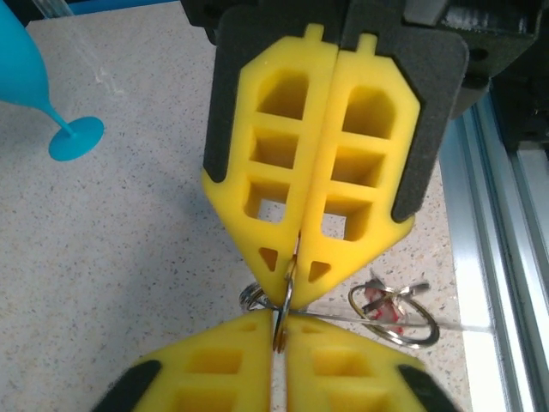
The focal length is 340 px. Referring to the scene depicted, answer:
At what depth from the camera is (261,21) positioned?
0.07m

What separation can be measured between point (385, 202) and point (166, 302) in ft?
0.83

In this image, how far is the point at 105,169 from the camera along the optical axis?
0.38 meters

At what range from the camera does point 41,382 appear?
10.50 inches

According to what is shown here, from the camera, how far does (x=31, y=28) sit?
2.081 ft

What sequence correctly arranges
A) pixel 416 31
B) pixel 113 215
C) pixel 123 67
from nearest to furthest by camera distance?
1. pixel 416 31
2. pixel 113 215
3. pixel 123 67

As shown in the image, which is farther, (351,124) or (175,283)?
(175,283)

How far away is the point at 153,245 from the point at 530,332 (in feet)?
1.00

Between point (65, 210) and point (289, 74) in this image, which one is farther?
point (65, 210)

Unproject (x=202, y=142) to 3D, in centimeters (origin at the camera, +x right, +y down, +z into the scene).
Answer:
(-8.2, -7.1, 37.6)

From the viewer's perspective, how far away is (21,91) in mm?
339

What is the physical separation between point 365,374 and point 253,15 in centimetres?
7.6

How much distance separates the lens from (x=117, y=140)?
407 millimetres

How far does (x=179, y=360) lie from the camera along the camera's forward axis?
2.57 inches

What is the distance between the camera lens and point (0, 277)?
1.086 feet

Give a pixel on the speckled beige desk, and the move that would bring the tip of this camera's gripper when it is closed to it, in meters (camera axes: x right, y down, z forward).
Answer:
[129,240], offset (-0.143, 0.000, 0.231)

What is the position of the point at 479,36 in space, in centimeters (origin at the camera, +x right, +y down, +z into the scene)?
(5.6, -4.6, 9.0)

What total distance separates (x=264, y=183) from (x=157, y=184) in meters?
0.30
